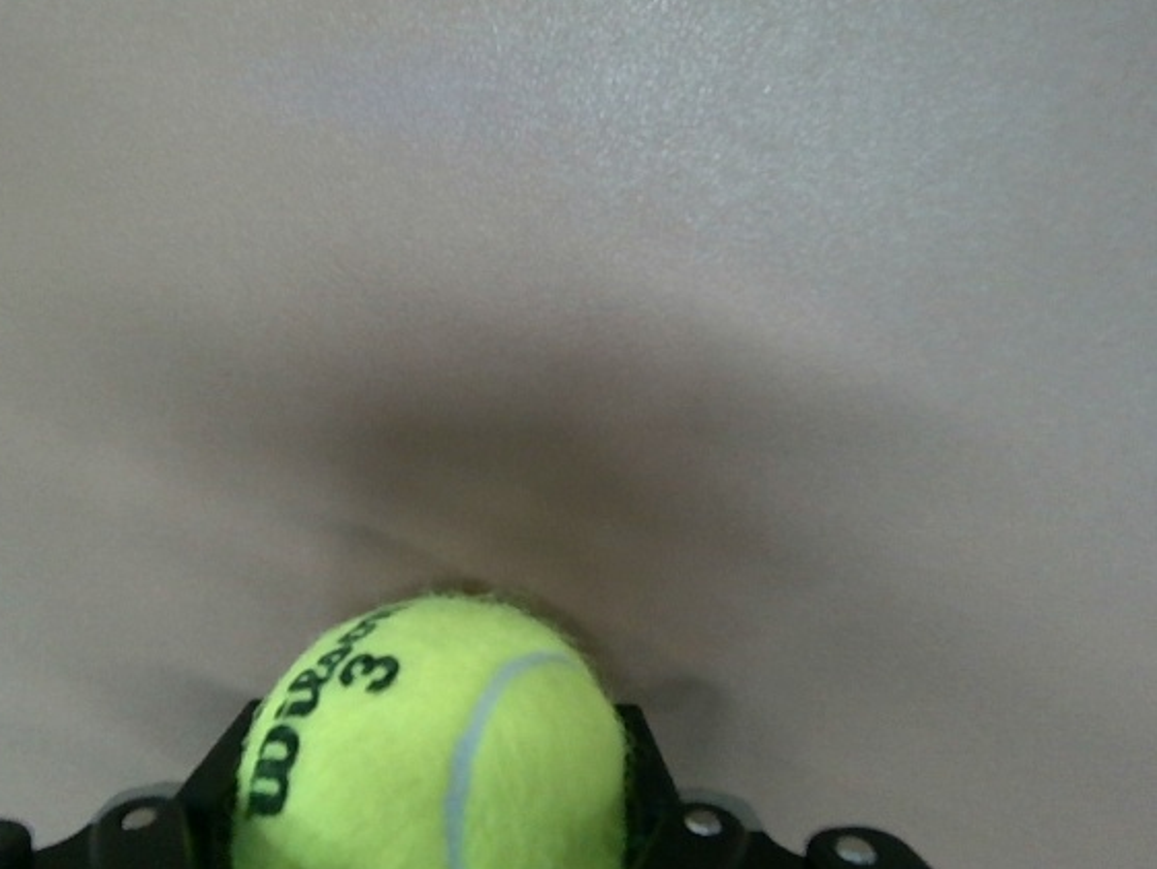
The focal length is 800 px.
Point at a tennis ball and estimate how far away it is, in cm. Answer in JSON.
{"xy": [430, 797], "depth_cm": 11.5}
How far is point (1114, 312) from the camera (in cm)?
13.0
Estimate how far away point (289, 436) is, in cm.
15.3
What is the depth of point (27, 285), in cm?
15.2
